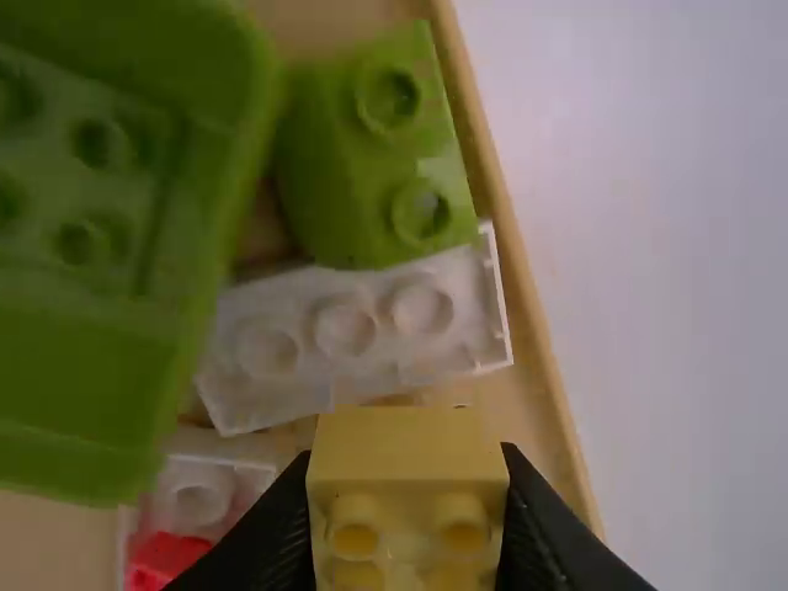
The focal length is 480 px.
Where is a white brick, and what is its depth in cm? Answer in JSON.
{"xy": [351, 323], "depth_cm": 9.8}
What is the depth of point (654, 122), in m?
0.104
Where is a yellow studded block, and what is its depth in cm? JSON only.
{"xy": [406, 457], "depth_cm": 7.9}
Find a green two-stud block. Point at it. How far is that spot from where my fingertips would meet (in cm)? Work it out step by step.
Where the fingertips would meet: at (407, 474), depth ~ 9.5 cm
Green two-stud block: at (388, 148), depth ~ 7.1 cm
Ahead = object depth - fingertip depth = 7.1 - 9.5 = -2.4 cm
Right of the fingertips ~ -0.3 cm
Down from the fingertips ~ -5.7 cm
Total distance = sqrt(ahead**2 + right**2 + down**2) = sqrt((-2.4)**2 + (-0.3)**2 + (-5.7)**2) = 6.2 cm
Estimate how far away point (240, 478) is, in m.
0.113
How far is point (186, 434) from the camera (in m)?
0.111
